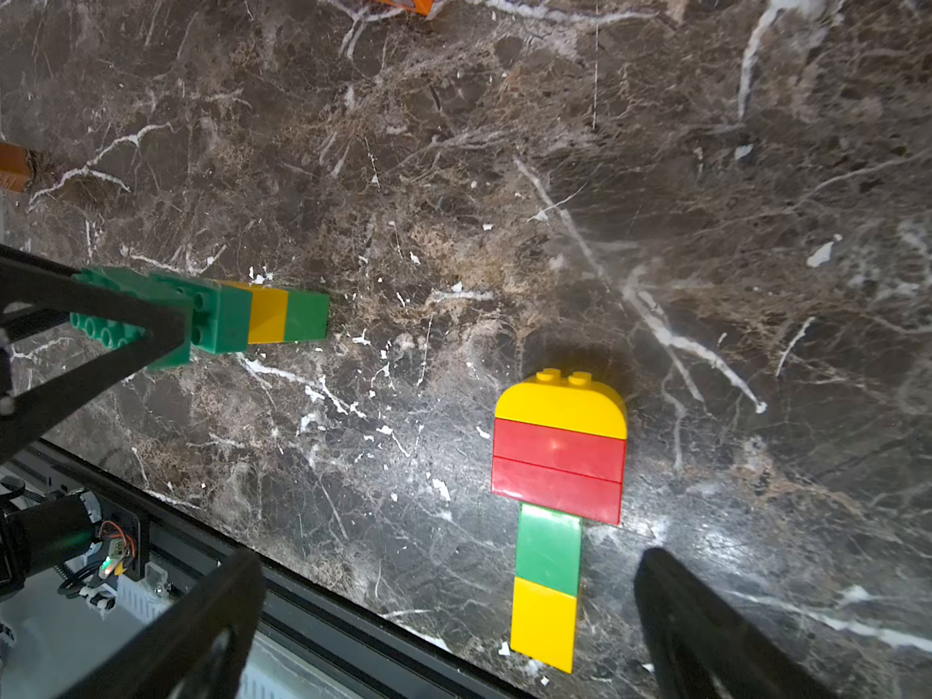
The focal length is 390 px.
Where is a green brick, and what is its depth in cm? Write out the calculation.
Position in the image: (550, 532)
Edges: (545, 586), (552, 510)
Size in pixels = sqrt((552 - 545)^2 + (586 - 510)^2) = 76 px
True size ≈ 3.7 cm
Distance from the camera = focal length * true size / size in pixels = 390 * 3.7 / 76 = 19.0 cm
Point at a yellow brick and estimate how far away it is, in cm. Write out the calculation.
Position in the image: (542, 636)
Edges: (540, 661), (547, 587)
Size in pixels = sqrt((547 - 540)^2 + (661 - 587)^2) = 74 px
True size ≈ 3.7 cm
Distance from the camera = focal length * true size / size in pixels = 390 * 3.7 / 74 = 19.5 cm
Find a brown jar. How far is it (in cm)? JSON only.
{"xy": [6, 163], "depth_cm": 46.1}
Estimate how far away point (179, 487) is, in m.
0.384
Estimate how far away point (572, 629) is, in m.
0.194
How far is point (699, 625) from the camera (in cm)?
7.2
